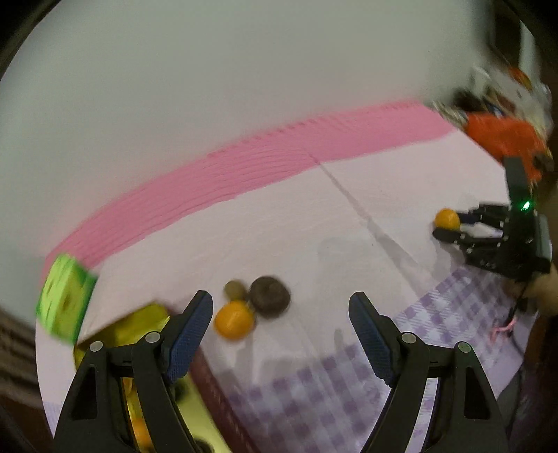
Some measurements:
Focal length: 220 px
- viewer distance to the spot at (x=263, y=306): 197 millimetres
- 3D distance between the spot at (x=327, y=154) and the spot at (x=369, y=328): 337 millimetres
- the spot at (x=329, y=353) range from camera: 190 millimetres
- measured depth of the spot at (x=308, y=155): 362 millimetres
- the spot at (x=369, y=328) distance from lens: 82 millimetres
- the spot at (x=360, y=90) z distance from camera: 383 millimetres
